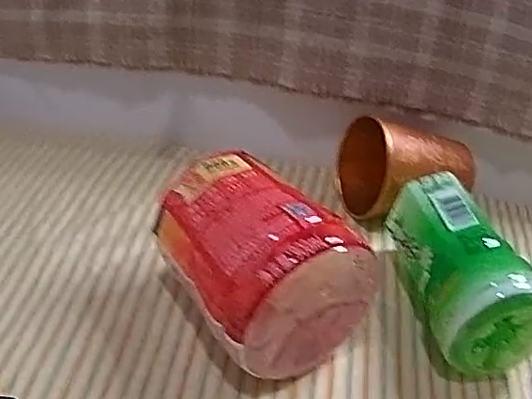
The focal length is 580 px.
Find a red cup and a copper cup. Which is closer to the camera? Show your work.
Red cup: pixel (266, 275), depth ≈ 24.7 cm
Copper cup: pixel (398, 167), depth ≈ 37.3 cm
Compare the depths: 24.7 < 37.3
Answer: red cup
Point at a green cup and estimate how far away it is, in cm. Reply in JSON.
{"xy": [463, 275], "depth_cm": 29.2}
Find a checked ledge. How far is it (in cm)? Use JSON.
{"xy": [356, 17], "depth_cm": 38.9}
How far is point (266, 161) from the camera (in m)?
0.47
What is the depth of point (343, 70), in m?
0.41
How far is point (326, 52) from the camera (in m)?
0.41
